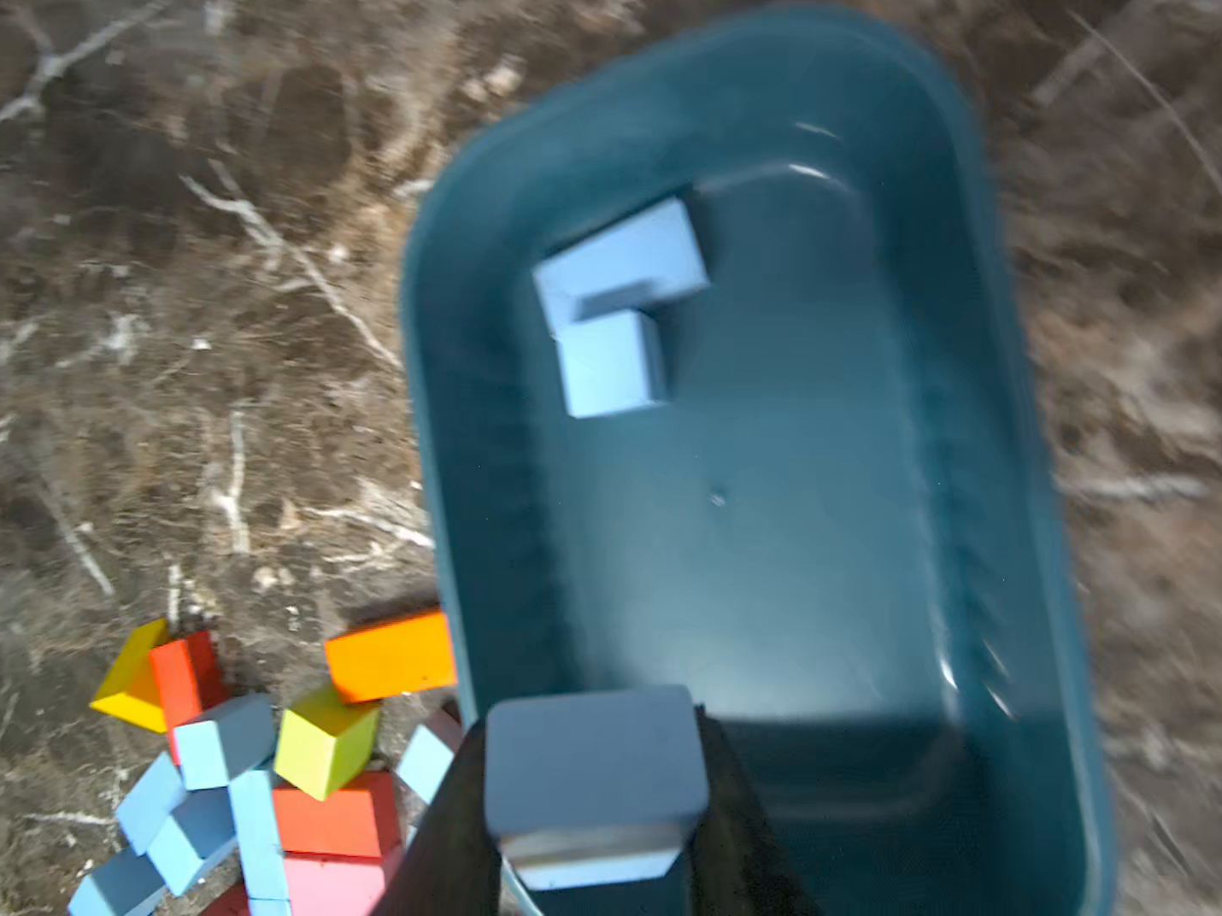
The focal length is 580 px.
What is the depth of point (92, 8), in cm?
32.9
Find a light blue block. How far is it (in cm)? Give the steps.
Position in the image: (230, 739)
Edges: (210, 710), (242, 771)
Size in the image = sqrt((242 - 210)**2 + (771 - 710)**2) = 69 px
True size ~ 3.3 cm
Distance = focal length * true size / size in the image = 580 * 3.3 / 69 = 27.7 cm
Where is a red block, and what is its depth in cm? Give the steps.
Position in the image: (184, 661)
Edges: (160, 704), (226, 689)
Size in the image = sqrt((226 - 160)**2 + (704 - 689)**2) = 68 px
True size ~ 3.4 cm
Distance = focal length * true size / size in the image = 580 * 3.4 / 68 = 29.0 cm
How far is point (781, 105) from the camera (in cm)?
17.4
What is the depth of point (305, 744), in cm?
25.5
